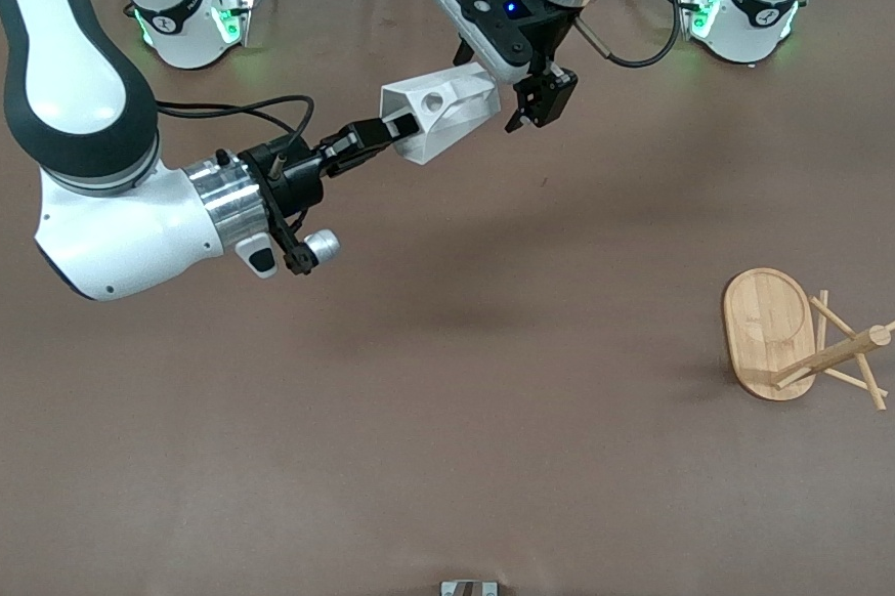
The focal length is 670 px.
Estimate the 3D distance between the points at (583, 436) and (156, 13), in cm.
102.1
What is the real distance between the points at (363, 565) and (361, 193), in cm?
61.3
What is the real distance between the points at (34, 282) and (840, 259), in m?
1.385
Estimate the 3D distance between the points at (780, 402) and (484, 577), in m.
0.529
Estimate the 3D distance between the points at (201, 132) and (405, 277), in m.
0.490
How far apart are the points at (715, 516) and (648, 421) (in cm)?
16.4
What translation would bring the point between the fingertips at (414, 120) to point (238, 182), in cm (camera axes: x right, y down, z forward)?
-14.9, 8.2, -11.8
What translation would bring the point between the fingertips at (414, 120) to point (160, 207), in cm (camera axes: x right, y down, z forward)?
-20.7, 10.7, -14.4
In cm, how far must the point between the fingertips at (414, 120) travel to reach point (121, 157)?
30.7
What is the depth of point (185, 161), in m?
1.237
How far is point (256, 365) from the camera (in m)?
1.096
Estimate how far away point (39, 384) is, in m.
1.093
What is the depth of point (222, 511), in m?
1.016
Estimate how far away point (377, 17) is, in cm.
132.7
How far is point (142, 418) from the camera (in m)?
1.073
